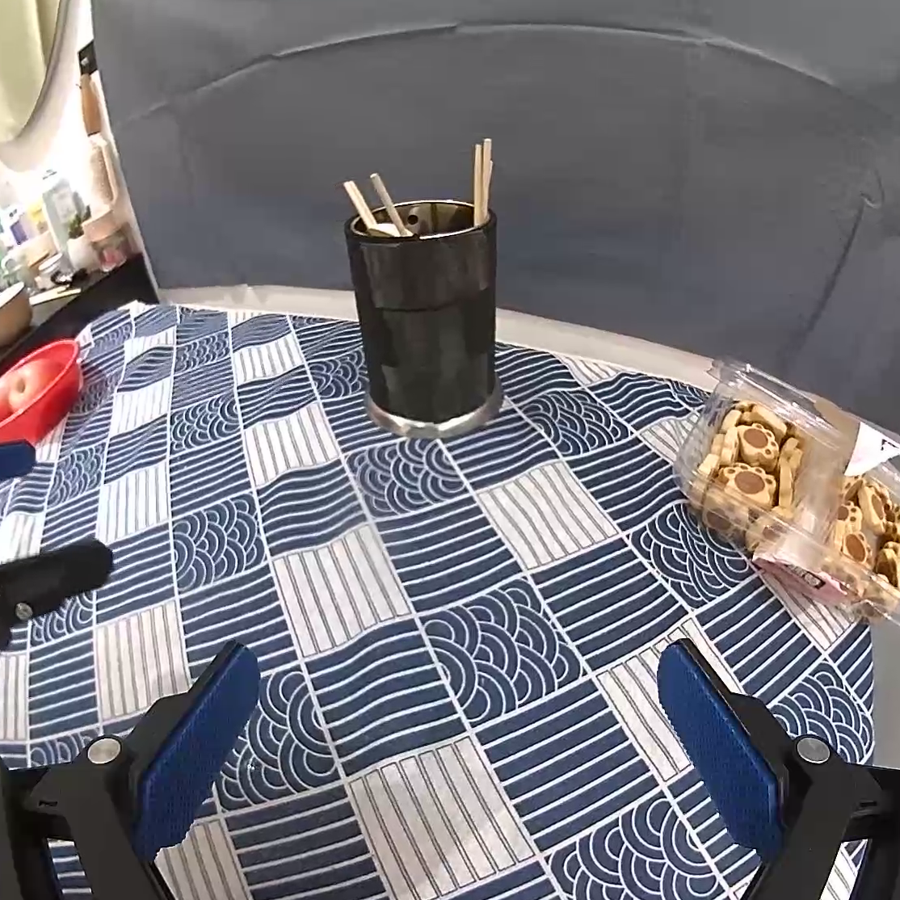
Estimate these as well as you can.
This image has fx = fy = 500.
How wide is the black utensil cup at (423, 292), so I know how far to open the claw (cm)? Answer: ~9.6 cm
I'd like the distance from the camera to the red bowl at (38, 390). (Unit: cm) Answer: ~39.3 cm
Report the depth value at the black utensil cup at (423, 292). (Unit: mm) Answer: ~297 mm
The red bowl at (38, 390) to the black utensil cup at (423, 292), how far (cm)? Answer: ~44.3 cm
